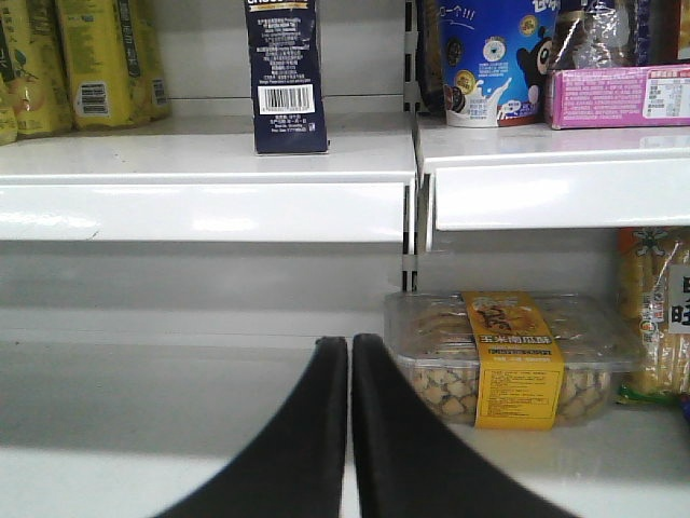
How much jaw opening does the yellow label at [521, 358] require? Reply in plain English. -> About 72 millimeters, judging by the image.
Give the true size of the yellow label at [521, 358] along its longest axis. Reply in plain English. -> I'd guess 148 millimeters.
